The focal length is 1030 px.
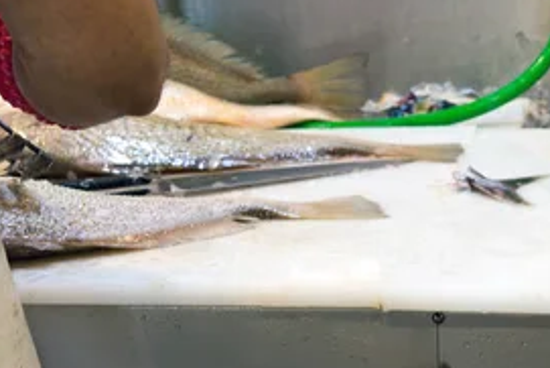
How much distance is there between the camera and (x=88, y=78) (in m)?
0.72

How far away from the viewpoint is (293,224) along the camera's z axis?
1.11m

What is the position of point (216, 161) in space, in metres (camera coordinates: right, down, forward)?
(-0.08, -0.03, 1.37)

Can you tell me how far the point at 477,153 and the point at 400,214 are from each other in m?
0.26

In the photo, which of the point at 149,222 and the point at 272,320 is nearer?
the point at 272,320

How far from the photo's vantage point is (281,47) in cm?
161

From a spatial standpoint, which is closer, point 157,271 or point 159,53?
point 159,53

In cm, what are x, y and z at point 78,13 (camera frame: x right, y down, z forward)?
(-13, -11, 67)

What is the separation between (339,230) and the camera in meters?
1.07

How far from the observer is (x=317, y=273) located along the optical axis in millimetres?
928

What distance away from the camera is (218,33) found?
63.7 inches

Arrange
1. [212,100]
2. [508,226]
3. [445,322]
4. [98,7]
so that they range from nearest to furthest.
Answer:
[98,7] → [445,322] → [508,226] → [212,100]

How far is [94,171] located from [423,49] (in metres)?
0.54

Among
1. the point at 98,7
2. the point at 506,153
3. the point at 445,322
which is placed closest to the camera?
the point at 98,7

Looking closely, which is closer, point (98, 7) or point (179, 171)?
point (98, 7)

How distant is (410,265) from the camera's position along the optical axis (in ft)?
3.11

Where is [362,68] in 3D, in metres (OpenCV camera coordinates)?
(0.13, -0.18, 1.57)

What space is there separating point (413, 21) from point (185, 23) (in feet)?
1.15

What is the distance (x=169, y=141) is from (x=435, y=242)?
494mm

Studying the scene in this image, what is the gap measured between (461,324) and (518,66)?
2.45 ft

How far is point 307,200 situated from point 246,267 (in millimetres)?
259

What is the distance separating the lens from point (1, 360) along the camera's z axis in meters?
0.83

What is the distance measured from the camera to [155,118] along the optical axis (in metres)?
1.44
